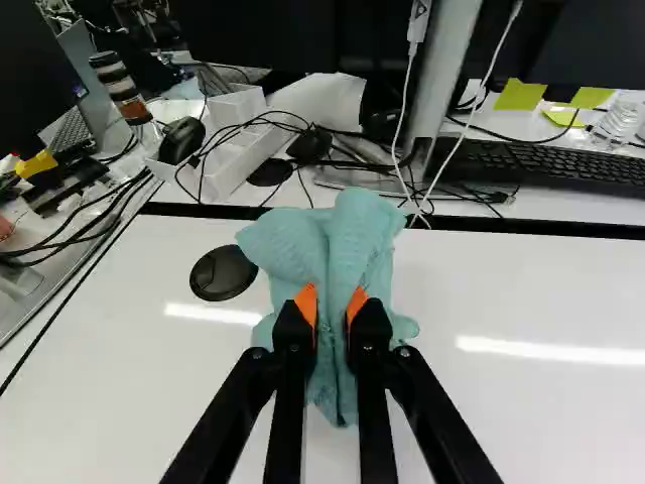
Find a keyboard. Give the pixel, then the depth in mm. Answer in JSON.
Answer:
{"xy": [544, 166], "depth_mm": 392}

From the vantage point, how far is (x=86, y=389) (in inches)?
9.12

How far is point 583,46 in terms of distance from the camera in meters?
0.30

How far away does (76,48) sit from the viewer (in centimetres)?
53.2

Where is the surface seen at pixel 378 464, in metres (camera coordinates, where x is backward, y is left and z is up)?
(-0.079, -0.016, -0.071)

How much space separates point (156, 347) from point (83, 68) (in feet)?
2.38

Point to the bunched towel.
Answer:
(353, 237)

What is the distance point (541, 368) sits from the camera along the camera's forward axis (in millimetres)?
237

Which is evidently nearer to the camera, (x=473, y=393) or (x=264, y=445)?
(x=264, y=445)

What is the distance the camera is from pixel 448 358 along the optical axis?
0.809ft

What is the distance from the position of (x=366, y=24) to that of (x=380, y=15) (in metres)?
0.02

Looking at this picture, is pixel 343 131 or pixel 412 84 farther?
pixel 343 131

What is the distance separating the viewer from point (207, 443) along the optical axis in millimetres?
85

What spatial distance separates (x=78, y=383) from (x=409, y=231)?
16.75 inches

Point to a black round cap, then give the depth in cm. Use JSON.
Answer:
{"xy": [223, 273], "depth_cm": 31.5}

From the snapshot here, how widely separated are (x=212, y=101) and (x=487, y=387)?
0.58 metres

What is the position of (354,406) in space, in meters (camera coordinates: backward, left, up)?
(-0.138, -0.013, -0.090)

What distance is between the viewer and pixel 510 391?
226 millimetres

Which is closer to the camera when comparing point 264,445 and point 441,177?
point 264,445

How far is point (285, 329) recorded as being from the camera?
0.12 meters
